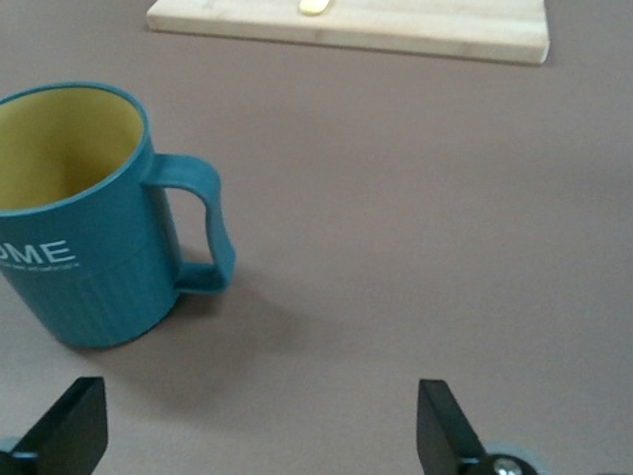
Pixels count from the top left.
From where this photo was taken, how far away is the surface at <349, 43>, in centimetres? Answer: 42.5 cm
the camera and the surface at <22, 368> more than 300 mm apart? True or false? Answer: false
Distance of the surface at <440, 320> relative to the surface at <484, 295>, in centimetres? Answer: 2.8 cm
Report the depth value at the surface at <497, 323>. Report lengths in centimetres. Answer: 26.0 cm
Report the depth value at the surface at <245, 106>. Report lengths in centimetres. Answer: 38.0 cm
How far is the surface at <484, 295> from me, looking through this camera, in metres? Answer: 0.270 m
